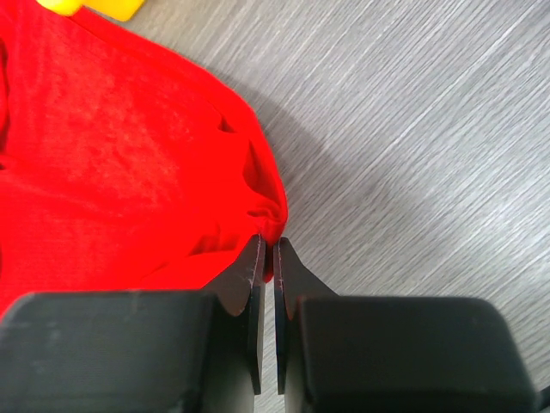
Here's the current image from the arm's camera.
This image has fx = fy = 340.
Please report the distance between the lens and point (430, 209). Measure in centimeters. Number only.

19.5

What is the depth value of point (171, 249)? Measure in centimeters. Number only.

25.9

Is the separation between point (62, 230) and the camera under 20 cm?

nope

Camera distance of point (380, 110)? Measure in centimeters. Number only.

20.0

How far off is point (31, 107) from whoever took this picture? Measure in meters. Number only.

0.302

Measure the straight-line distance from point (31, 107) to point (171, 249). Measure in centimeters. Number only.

19.2

